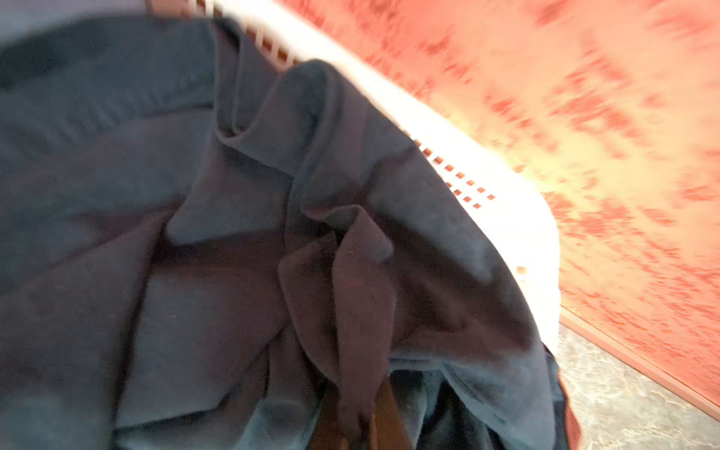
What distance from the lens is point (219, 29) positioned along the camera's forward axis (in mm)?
127

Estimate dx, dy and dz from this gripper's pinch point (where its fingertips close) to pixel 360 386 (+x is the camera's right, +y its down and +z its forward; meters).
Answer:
(0.002, -0.006, -0.020)

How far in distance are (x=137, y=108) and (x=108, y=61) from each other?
0.019m

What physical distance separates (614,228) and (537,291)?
0.271ft

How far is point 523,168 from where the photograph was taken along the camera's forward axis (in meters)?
0.184

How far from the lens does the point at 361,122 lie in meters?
0.146

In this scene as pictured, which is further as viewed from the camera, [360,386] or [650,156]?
[650,156]

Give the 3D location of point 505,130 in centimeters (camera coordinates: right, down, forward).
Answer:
(9.7, -5.7, 16.5)

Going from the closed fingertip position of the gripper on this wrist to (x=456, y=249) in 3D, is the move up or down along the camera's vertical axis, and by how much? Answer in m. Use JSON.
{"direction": "up", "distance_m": 0.037}

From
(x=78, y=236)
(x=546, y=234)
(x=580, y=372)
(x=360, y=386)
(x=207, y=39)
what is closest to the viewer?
(x=360, y=386)

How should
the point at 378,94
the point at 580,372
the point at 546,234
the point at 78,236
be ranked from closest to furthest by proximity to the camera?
the point at 78,236 < the point at 378,94 < the point at 546,234 < the point at 580,372

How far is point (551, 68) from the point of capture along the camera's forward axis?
0.125 meters

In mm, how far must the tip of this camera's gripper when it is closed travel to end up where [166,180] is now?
111

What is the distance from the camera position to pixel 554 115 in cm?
14.4

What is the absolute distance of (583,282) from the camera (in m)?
0.279

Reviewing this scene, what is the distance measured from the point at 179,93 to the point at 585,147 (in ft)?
0.745

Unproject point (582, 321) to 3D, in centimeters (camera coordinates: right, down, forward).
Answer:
(29.7, 12.1, 33.4)

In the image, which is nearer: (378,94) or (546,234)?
(378,94)

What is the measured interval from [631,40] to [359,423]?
0.558 ft

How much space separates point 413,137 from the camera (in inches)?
7.05

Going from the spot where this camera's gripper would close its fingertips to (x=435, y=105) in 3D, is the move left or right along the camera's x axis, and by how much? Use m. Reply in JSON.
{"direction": "right", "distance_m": 0.053}

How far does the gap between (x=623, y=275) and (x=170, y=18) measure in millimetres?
383

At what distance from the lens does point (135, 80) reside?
0.382ft

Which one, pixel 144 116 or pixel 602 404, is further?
pixel 602 404

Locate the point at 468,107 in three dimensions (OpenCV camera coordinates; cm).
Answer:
(7.1, -6.9, 16.2)

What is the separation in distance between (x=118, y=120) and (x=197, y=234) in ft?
0.206

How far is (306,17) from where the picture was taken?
155 millimetres
